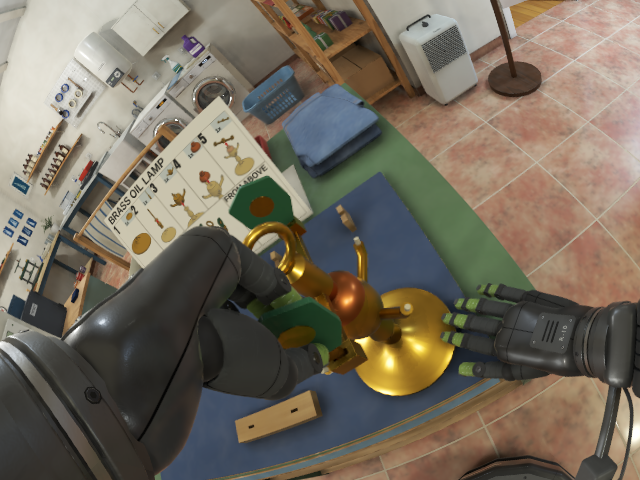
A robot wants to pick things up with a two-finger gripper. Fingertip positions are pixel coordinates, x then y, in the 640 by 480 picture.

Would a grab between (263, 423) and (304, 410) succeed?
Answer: No

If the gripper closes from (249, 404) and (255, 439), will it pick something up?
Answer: No

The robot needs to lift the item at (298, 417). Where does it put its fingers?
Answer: [[273, 401], [281, 438]]

